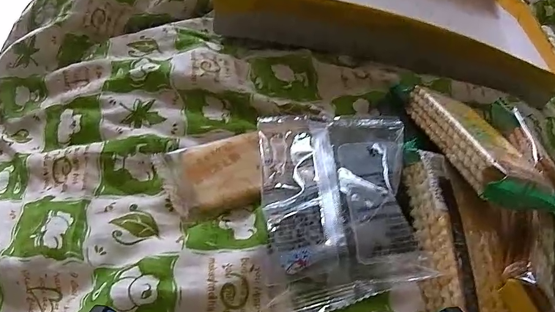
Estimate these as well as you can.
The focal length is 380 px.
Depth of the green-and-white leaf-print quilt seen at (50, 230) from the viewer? The distance from the camera to the green-and-white leaf-print quilt seen at (50, 230) comes out to 157 mm.
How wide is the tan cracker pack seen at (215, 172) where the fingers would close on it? The estimated width of the tan cracker pack seen at (215, 172) is 50 mm.
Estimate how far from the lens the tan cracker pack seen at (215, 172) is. The depth of the tan cracker pack seen at (215, 172) is 185 mm.
